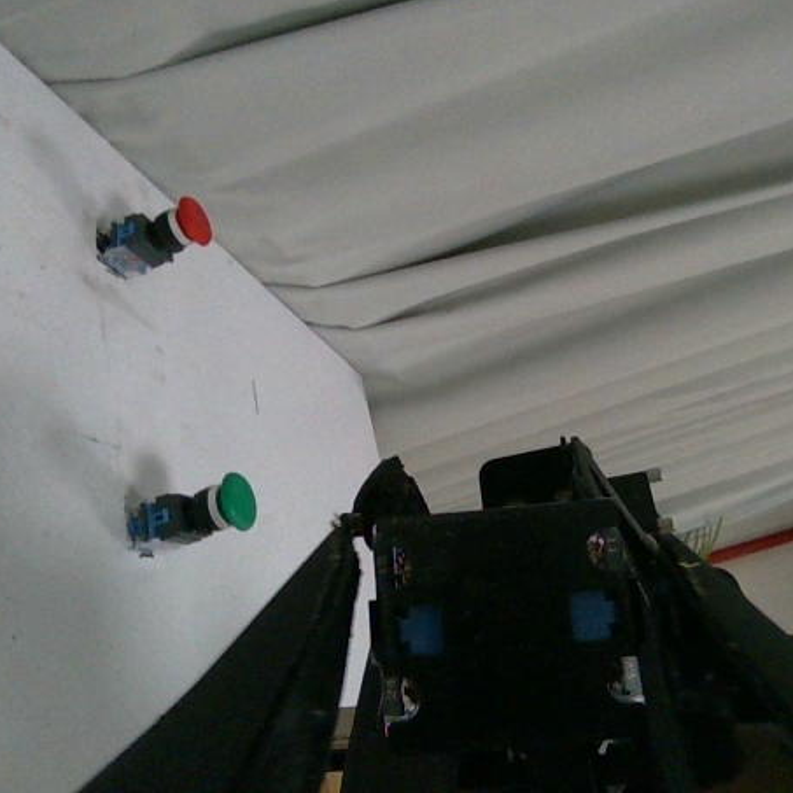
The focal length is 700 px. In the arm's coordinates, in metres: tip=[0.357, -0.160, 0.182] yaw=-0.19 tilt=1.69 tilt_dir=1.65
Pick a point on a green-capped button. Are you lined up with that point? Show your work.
Green-capped button: at (195, 508)
Where the gripper would land, going straight down: (494, 528)
Offset right in the image ≈ 0.062 m (measured parallel to the ground, though from here the point appears left of the landing spot)
Offset up in the image ≈ 0.314 m
Image right, in the arm's axes = (cos(yaw), sin(yaw)) = (cos(-0.19), sin(-0.19)) = (0.982, -0.189)
Image up, in the arm's axes = (-sin(yaw), cos(yaw)) = (0.189, 0.982)
Move = offset right × image right + offset up × image up = 0.062 × (0.982, -0.189) + 0.314 × (0.189, 0.982) = (0.120, 0.297) m
New position = tip + move = (0.357, -0.160) + (0.120, 0.297) = (0.477, 0.137) m
Distance to move = √(0.120² + 0.297²) = 0.320 m
Lined up (within 0.02 m)? 0.320 ≥ 0.02, so no
